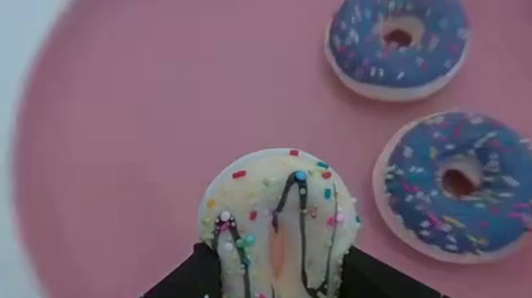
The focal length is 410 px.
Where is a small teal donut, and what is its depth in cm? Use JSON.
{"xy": [468, 225], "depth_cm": 11.5}
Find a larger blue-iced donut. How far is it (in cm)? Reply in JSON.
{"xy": [398, 32], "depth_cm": 13.7}
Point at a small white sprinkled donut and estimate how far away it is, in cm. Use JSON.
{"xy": [278, 219], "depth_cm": 9.9}
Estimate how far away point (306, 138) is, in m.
0.137
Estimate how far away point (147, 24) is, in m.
0.154
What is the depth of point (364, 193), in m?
0.129
